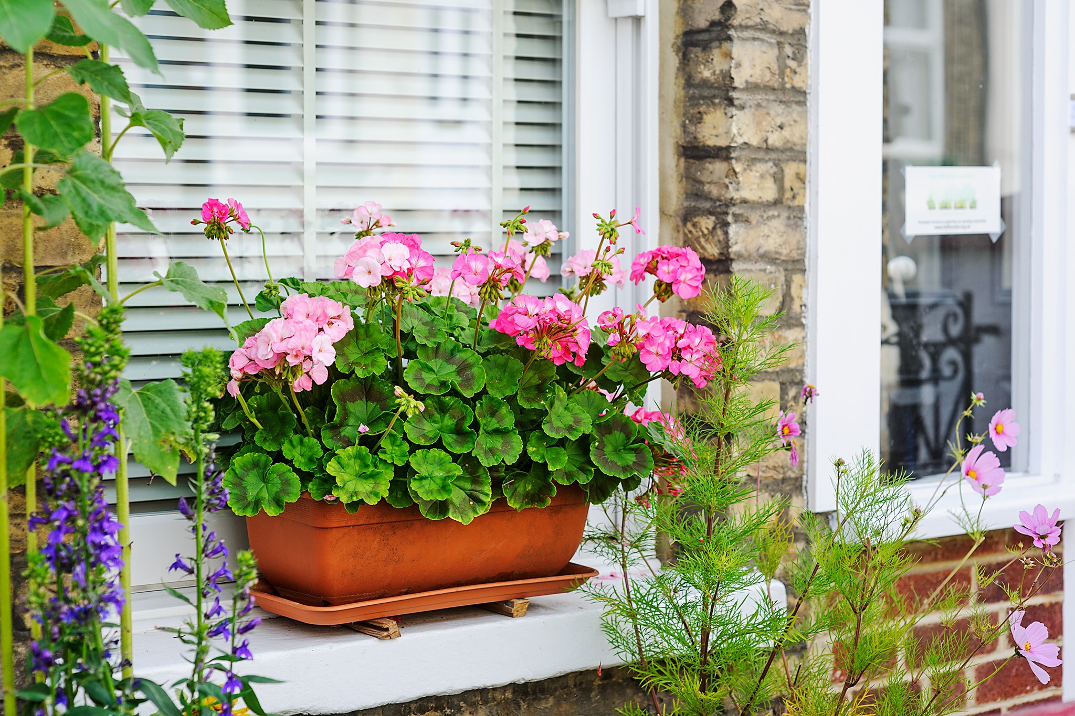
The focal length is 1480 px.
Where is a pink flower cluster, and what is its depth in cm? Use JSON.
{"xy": [294, 343], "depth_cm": 149.6}
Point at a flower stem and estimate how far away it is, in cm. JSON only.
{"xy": [234, 277], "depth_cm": 165.8}
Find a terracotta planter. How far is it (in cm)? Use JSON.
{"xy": [411, 546], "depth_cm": 162.0}
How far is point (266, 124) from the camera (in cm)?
181.4
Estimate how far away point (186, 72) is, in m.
1.767
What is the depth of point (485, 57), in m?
1.921
